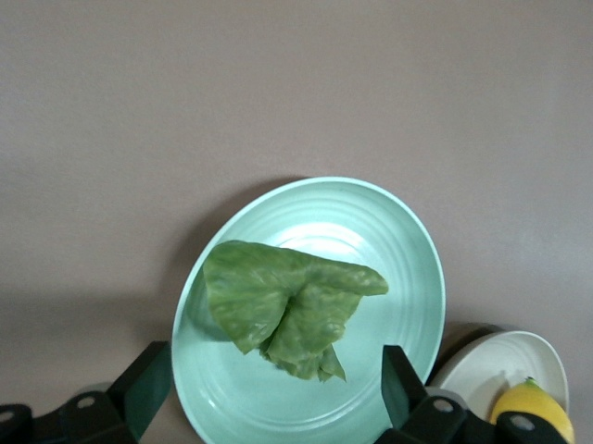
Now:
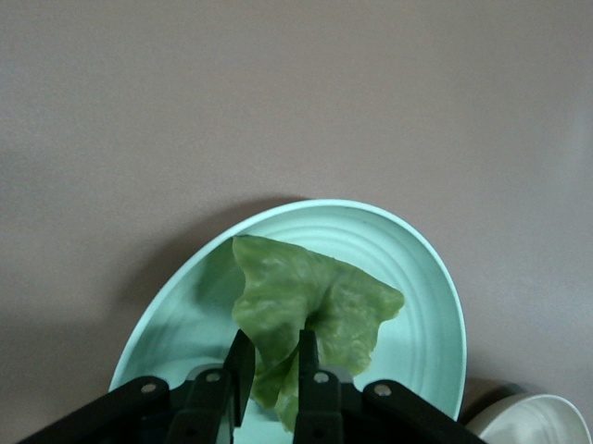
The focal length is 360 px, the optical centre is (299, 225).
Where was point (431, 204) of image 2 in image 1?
[411, 179]
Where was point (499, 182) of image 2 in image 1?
[475, 154]
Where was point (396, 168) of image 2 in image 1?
[378, 151]
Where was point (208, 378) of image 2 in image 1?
on the gripper
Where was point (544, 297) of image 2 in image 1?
[521, 251]
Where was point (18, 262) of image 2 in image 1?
[97, 247]
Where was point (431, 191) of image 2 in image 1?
[411, 168]
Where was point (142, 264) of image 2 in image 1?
[182, 243]
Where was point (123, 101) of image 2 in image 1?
[157, 121]
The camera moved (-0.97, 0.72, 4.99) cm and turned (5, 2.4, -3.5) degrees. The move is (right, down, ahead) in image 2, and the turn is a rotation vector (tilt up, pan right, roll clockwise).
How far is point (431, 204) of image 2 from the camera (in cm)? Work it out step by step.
Same point in image 1: (411, 179)
Lens distortion: small
With the camera's turn undone = (411, 179) rotated by (-5, -2.4, 3.5) degrees = (396, 217)
Disparity in x = 396 - 431 = -35 px
Pixels from centre = 396 - 299 = 97 px
Depth = (focal length · move right - pixels from centre · move ahead) / disparity = (360 · (-0.97) - 97 · 4.99) / (-35) = (-349.2 - 484.03) / (-35) = -833.23 / (-35) = 23.8 cm
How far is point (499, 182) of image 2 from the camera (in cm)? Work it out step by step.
Same point in image 1: (475, 154)
Lens distortion: small
With the camera's turn undone = (475, 154) rotated by (-5, -2.4, 3.5) degrees = (458, 197)
Disparity in x = 458 - 499 = -41 px
Pixels from centre = 458 - 299 = 159 px
Depth = (focal length · move right - pixels from centre · move ahead) / disparity = (360 · (-0.97) - 159 · 4.99) / (-41) = (-349.2 - 793.41) / (-41) = -1142.61 / (-41) = 27.9 cm
